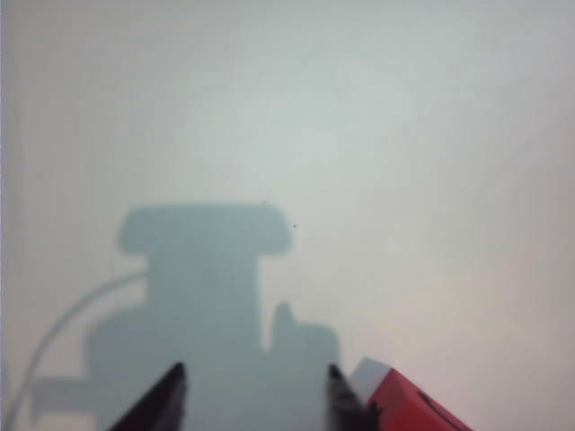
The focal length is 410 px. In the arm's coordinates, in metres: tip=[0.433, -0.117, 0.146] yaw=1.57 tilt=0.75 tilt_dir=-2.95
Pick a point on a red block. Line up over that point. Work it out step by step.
Red block: pixel (410, 410)
Where the gripper would land: (310, 344)
Offset right in the picture ≈ 0.042 m
Offset up in the picture ≈ -0.019 m
Picture right, in the arm's axes = (cos(yaw), sin(yaw)) = (cos(1.57), sin(1.57)) = (0.001, 1.000)
Picture up, in the arm's axes = (-sin(yaw), cos(yaw)) = (-1.000, 0.001)
Move = offset right · picture right + offset up · picture up = 0.042 · (0.001, 1.000) + (-0.019) · (-1.000, 0.001) = (0.019, 0.042) m
Target = tip + move = (0.433, -0.117) + (0.019, 0.042) = (0.452, -0.075) m
Distance to move = √(0.019² + 0.042²) = 0.046 m
Already lined up (within 0.02 m)? 0.046 ≥ 0.02, so no
